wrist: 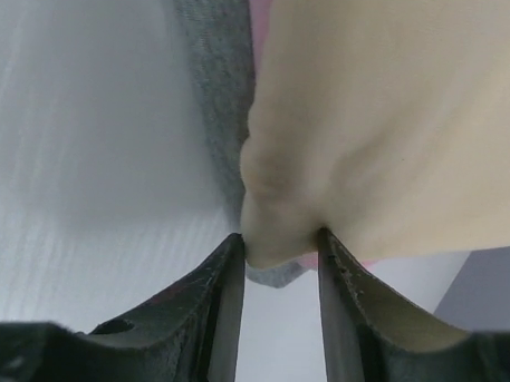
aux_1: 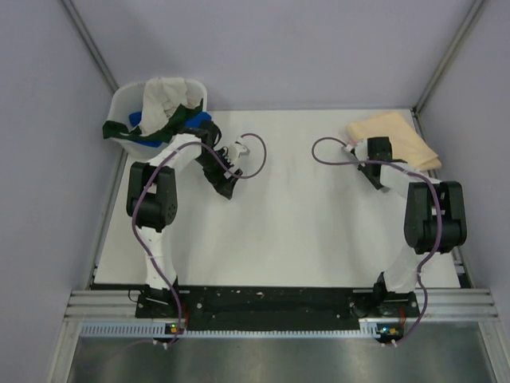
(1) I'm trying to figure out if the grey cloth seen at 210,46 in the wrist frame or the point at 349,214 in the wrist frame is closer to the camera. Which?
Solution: grey cloth seen at 210,46 in the wrist frame
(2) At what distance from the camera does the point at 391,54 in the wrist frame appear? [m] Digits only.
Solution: 0.119
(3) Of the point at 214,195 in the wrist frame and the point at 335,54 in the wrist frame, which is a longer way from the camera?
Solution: point at 214,195 in the wrist frame
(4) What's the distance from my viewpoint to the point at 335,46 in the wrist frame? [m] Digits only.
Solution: 0.113
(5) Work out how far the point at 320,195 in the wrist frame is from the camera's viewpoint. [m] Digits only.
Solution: 0.136
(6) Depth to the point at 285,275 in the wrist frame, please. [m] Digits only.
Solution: 0.173
